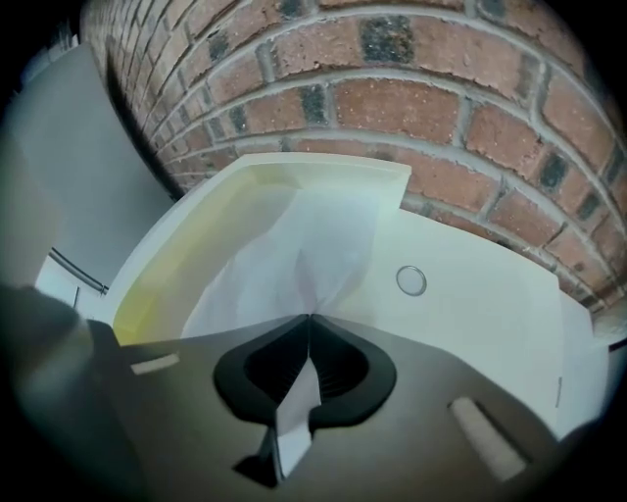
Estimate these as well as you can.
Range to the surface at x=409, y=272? 12.0 centimeters
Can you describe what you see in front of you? I'm looking through a wide, fisheye view at a pale, off-white object with a recessed section and a small round feature on its flat part. Behind it is a surface of reddish bricks with some dark ones, and a smooth grey surface is at the left. My gripper is at the bottom of the view.
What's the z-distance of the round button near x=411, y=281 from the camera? 11.4 centimeters
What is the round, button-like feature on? It's on the flat, pale part of the off-white object, to the right of the recessed section.
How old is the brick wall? I can't tell the wall's age from this photo.
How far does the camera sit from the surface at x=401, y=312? 10.3 centimeters
